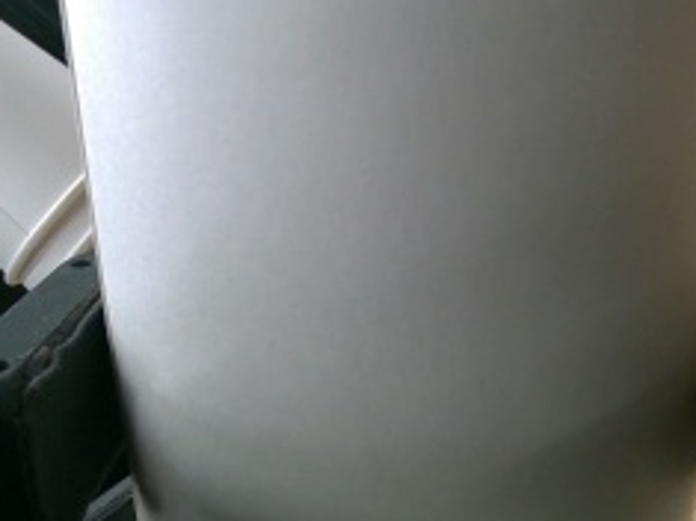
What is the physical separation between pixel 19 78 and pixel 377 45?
22.8cm

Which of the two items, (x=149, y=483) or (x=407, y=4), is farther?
(x=149, y=483)

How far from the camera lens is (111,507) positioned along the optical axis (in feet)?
0.69

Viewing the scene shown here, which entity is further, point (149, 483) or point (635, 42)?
point (149, 483)

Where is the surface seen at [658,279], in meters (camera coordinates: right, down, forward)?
(0.030, 0.002, 0.063)

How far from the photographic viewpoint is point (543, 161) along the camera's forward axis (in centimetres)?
5.5

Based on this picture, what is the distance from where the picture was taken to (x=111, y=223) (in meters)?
0.07

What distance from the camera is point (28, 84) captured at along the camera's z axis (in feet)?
0.78

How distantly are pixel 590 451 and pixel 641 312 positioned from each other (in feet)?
0.05

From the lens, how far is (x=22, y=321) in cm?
7.3

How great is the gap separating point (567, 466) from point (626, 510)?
0.038ft

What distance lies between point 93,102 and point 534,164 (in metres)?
0.04

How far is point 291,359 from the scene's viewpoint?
6.2 centimetres

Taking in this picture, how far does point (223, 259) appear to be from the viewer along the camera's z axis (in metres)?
0.06

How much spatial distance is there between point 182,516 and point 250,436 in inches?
0.68

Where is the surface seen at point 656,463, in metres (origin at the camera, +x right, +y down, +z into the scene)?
(0.034, 0.022, 0.072)

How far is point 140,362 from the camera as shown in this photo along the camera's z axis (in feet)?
0.23

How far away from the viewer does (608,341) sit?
0.207 ft

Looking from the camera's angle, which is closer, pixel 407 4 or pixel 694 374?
pixel 407 4

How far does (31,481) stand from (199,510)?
1.8cm

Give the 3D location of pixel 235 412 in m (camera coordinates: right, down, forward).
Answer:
(-0.011, 0.015, 0.066)
